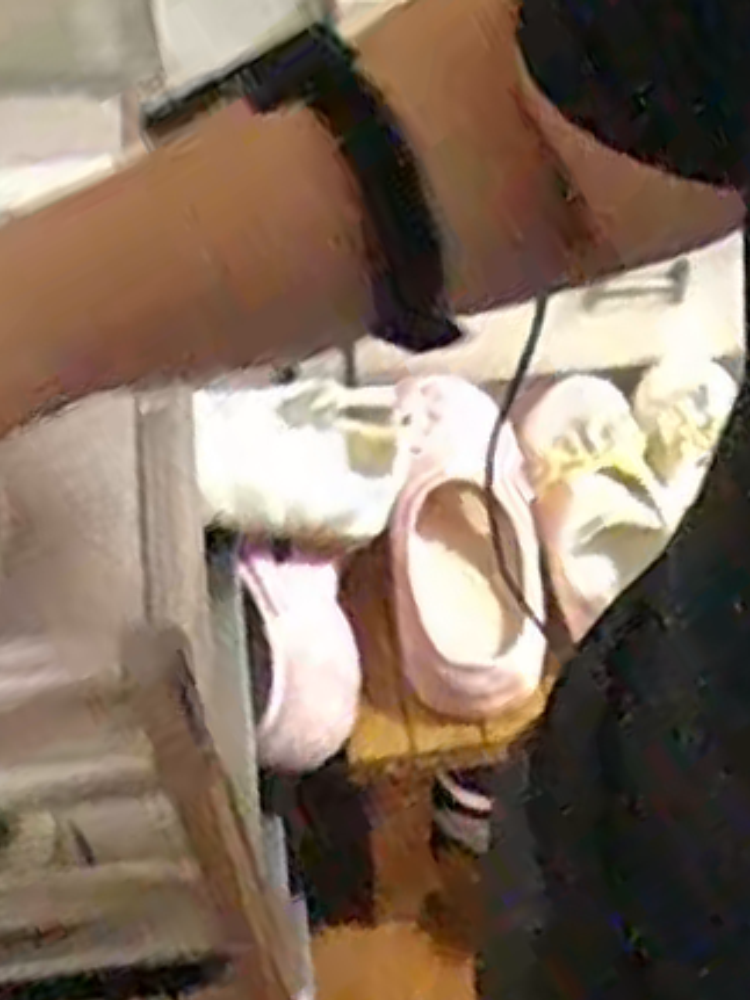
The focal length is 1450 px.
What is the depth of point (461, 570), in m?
0.986
